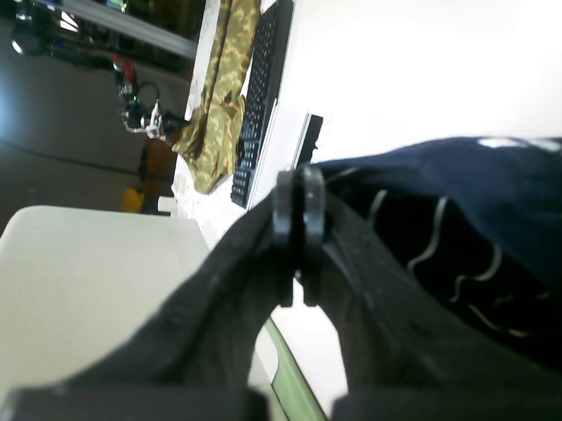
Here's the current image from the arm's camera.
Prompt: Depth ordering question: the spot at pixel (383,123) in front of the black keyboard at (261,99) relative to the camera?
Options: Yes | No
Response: Yes

